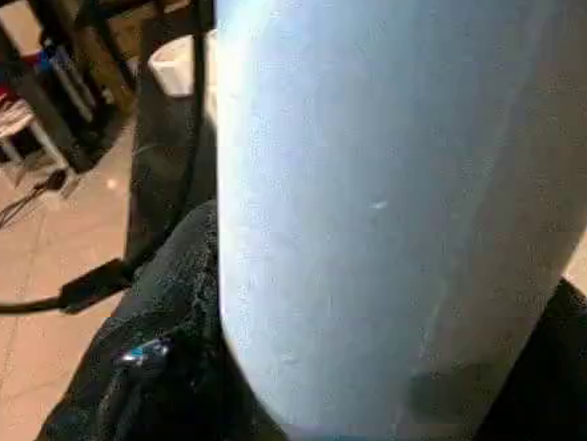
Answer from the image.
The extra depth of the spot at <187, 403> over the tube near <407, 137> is 0.02 meters.
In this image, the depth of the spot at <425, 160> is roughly 0.05 meters.
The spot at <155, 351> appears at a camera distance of 0.06 meters.
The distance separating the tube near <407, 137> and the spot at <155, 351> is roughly 0.04 meters.
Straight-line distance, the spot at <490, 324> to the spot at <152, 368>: 0.04 meters.
